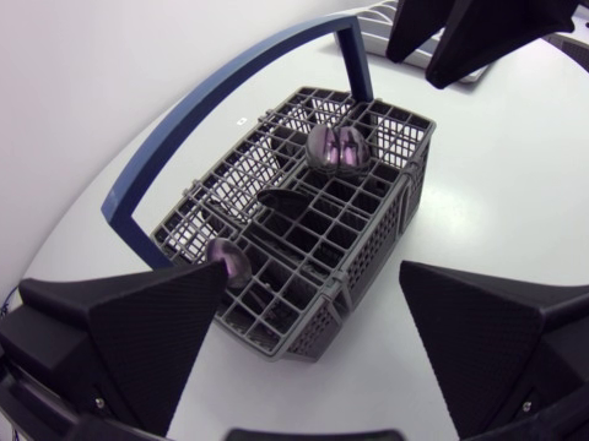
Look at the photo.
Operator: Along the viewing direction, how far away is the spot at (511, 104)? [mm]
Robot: 337 millimetres.
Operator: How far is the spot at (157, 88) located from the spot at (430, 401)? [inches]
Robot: 29.6 inches.
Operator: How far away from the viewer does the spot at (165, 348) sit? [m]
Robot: 0.066 metres.
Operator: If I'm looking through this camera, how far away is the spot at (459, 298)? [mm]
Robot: 66 millimetres.
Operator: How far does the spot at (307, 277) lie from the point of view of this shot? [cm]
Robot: 16.6 centimetres.
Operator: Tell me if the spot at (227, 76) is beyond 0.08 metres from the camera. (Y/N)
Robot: Y.
